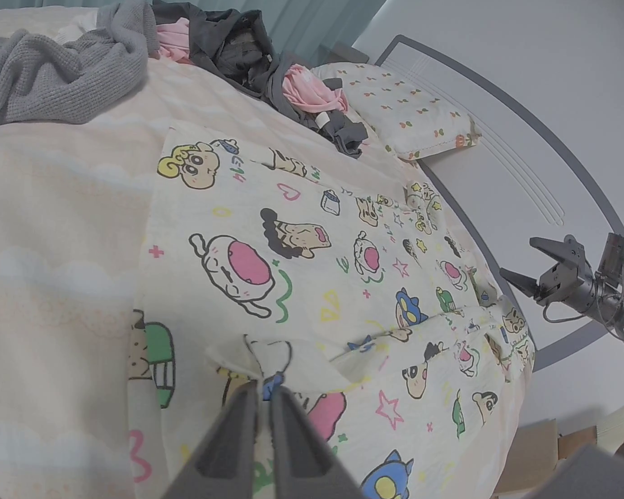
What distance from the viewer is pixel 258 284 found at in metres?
0.127

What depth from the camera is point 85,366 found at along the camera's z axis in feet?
0.185

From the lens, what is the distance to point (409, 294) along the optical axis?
239 mm

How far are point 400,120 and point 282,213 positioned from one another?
71.6 centimetres

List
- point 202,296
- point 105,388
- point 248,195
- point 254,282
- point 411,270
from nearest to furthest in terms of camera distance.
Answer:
point 105,388, point 202,296, point 254,282, point 248,195, point 411,270

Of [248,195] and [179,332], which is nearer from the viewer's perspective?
[179,332]

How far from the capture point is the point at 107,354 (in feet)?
0.212

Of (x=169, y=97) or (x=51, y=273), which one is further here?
(x=169, y=97)

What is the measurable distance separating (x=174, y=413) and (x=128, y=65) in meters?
0.278

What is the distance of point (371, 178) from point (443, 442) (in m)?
0.351

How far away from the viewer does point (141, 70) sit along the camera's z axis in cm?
16.4

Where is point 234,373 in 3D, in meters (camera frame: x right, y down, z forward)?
(-0.031, 0.053, 0.087)

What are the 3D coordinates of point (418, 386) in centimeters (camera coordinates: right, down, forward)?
(8.0, 9.6, 14.9)

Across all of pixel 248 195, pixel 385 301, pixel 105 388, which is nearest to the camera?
pixel 105 388

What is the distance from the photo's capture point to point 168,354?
3.06 inches

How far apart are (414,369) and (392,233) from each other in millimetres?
178

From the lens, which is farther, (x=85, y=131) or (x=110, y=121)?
(x=110, y=121)

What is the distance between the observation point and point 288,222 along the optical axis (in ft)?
0.584

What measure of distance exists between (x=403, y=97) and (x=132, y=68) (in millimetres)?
920

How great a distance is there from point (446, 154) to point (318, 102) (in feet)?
2.332

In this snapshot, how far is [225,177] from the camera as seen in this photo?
6.33 inches

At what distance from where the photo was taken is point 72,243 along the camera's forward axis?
2.90 inches

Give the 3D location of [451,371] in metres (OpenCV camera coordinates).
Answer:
(0.133, 0.108, 0.188)
